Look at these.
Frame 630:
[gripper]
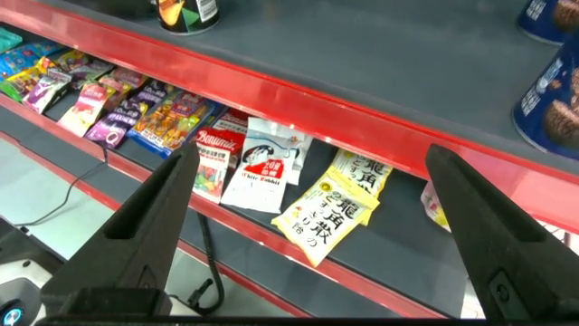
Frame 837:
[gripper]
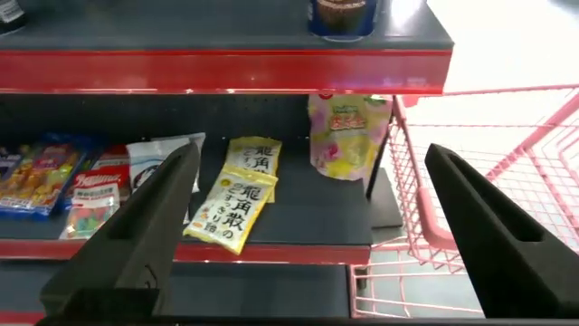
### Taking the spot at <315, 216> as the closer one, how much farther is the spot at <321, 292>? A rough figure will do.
Just about 297 mm.

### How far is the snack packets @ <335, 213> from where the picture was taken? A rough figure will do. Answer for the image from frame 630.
Estimated at 629 mm.

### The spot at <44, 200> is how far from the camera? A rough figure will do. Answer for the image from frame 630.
The camera is 1339 mm from the spot at <44, 200>.

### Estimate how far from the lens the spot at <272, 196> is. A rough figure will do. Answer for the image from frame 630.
Close to 663 mm.

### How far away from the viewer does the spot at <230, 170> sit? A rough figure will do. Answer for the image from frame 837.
714 mm or so.

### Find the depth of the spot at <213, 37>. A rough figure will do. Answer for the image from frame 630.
Maybe 297 mm.

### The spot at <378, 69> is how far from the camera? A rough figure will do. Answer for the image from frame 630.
It's 259 mm away.

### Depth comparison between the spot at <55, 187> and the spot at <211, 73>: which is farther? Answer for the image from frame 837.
It would be the spot at <55, 187>.

